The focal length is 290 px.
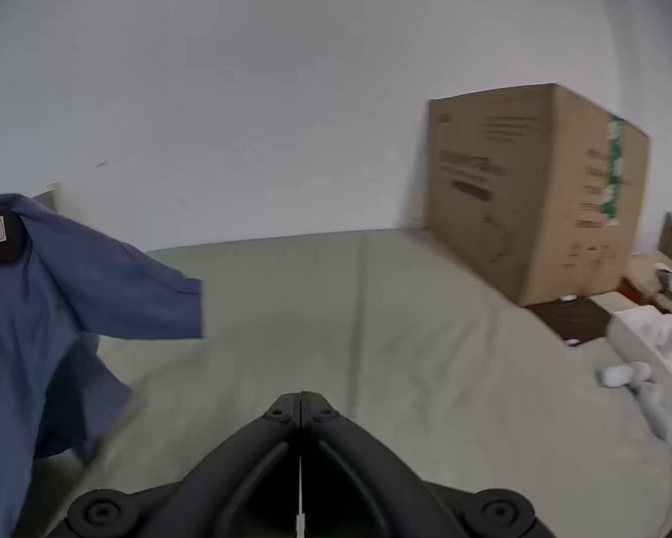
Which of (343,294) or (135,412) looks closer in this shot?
(135,412)

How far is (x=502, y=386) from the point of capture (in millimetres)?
392

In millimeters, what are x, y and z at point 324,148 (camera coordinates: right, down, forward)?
(-32, -423, 953)

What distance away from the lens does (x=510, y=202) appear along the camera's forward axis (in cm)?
61.1

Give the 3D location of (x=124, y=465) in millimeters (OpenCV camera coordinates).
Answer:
(-271, 262, 245)

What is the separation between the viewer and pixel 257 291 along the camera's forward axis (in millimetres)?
671

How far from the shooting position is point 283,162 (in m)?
0.95

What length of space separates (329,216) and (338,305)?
0.52m

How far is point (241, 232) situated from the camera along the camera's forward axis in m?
1.03

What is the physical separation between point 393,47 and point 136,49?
0.93m

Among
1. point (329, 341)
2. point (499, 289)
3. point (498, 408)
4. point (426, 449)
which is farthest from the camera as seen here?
point (499, 289)

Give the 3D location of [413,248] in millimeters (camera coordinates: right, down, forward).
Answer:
(251, -65, 903)

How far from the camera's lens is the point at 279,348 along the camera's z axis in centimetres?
48.6

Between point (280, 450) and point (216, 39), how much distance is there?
112.8cm

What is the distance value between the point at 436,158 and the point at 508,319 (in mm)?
651

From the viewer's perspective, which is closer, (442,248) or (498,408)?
(498,408)

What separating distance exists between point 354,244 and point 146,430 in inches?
30.92

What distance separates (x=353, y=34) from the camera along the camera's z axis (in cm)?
78.7

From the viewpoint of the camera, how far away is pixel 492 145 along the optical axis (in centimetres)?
64.1

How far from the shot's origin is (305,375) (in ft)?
1.40

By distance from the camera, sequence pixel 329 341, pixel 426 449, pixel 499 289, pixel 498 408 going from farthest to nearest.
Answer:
pixel 499 289
pixel 329 341
pixel 498 408
pixel 426 449

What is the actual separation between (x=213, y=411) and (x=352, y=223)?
856 mm

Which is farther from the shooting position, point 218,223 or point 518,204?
point 218,223
